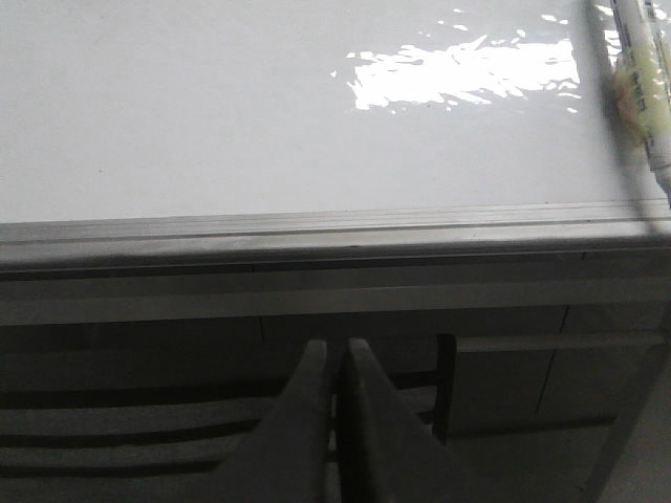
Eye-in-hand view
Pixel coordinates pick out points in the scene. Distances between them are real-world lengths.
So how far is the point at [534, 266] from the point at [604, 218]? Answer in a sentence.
It's about 38 mm.

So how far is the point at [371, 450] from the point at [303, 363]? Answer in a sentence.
It's about 29 mm.

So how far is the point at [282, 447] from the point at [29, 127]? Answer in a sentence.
It's about 240 mm.

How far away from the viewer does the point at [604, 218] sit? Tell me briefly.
Roughly 239 mm from the viewpoint.

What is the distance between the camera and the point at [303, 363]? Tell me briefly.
99 mm, roughly.

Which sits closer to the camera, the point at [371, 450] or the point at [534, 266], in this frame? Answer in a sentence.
I'd say the point at [371, 450].

